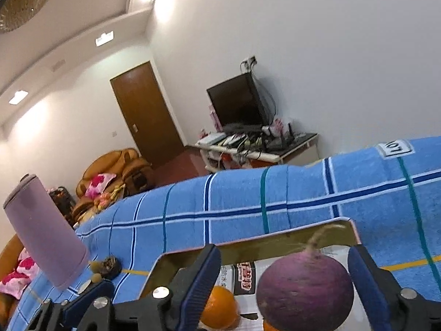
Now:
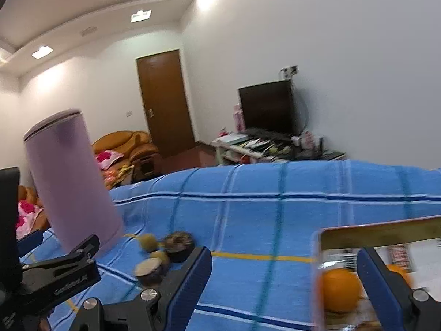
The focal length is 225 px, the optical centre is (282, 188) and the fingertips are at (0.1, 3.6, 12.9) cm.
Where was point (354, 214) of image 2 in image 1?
[212, 231]
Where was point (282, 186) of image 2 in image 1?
[166, 210]
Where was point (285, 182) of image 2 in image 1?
[167, 206]
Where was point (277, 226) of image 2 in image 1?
[164, 245]
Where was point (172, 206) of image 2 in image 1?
[108, 235]
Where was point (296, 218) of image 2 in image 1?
[174, 238]
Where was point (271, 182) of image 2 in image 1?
[160, 207]
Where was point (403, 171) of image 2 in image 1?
[266, 176]
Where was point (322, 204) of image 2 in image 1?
[191, 223]
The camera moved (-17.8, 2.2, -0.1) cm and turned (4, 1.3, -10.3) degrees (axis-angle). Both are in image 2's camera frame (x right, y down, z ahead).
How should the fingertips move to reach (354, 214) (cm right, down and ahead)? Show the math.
Same point in image 1: (212, 231)
Lens distortion: small
Corrected for the turn = (212, 231) rotated by (-4, -1.3, 10.3) degrees = (197, 234)
Disparity in x = 197 - 354 = -157 px
Pixels from centre = 197 - 282 = -85 px
Depth = (focal length * move right - pixels from centre * move ahead) / disparity = (225 * (-17.8) - (-85) * (-0.1)) / (-157) = (-4005 - 8.5) / (-157) = -4013.5 / (-157) = 25.6 cm
Right of the camera ~ 8.4 cm
Down from the camera ~ 3.0 cm
Offset = (right, down, depth) - fingertips = (8.4, 3.0, 25.6) - (0.1, 3.6, 12.9) = (8.3, -0.6, 12.7) cm
Between the fingers? no
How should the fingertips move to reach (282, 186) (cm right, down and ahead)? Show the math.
Same point in image 1: (166, 210)
Lens distortion: too large to triangulate
Depth ~ 28.8 cm
Right of the camera = (x - centre x) * depth / focal length = (282 - 282) * 28.8 / 225 = 0.0 cm
Down from the camera = (y - centre y) * depth / focal length = (186 - 188) * 28.8 / 225 = -0.3 cm
Offset = (right, down, depth) - fingertips = (0.0, -0.3, 28.8) - (0.1, 3.6, 12.9) = (-0.1, -3.9, 15.9) cm
Between the fingers? no
